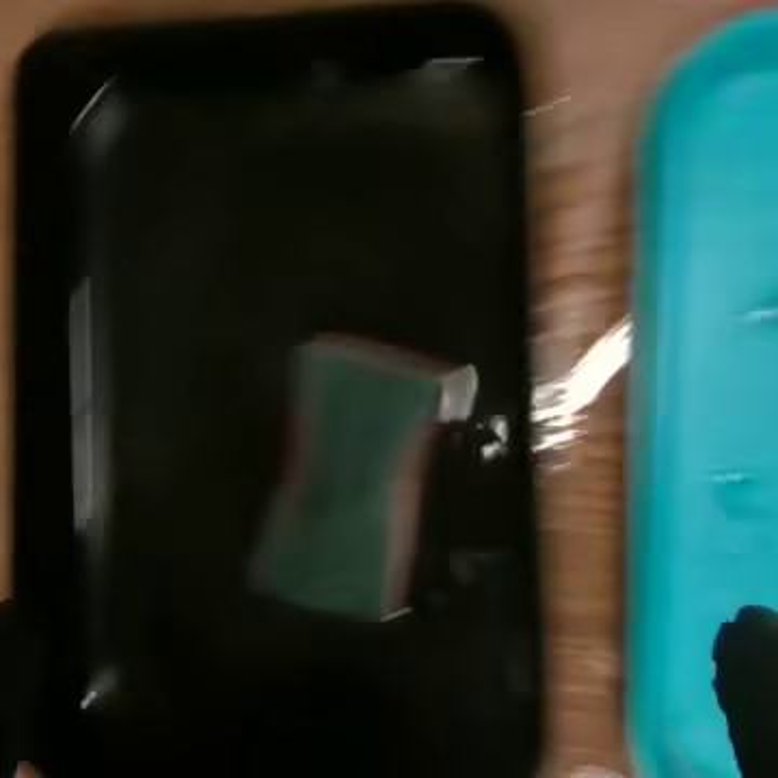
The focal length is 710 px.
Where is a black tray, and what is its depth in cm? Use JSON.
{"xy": [186, 238], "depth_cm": 27.9}
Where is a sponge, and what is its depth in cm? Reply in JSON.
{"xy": [346, 480], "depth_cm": 25.9}
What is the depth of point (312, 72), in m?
0.27
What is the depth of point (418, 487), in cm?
26.5
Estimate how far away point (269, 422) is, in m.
0.27
